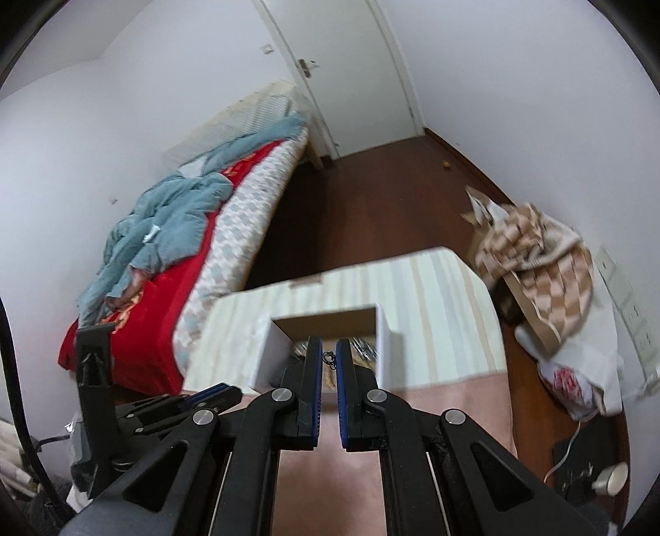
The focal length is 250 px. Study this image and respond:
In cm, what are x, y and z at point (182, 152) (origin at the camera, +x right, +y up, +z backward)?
(-146.6, 128.6, -201.5)

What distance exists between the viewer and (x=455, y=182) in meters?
1.328

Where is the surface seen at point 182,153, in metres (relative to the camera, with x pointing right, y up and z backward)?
(-1.466, 1.274, -2.020)

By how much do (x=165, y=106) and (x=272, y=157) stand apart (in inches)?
64.89

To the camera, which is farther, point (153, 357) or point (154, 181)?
point (154, 181)

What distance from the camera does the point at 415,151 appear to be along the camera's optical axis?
1792 mm

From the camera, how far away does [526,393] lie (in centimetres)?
52.1

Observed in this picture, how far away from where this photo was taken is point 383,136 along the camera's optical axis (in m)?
2.036

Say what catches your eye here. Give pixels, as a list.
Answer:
- thin silver chain (329, 357)
- box (386, 342)

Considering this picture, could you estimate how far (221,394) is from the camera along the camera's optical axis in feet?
0.634

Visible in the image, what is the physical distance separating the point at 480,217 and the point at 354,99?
1.716 meters

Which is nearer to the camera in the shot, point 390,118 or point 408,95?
point 408,95

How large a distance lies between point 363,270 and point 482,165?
46.88 inches

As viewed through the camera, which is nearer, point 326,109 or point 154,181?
point 326,109

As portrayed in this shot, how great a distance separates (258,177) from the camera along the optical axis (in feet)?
3.665

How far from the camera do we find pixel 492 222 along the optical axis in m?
0.739

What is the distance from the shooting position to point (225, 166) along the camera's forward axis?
1.737 metres

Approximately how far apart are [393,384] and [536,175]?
0.934m
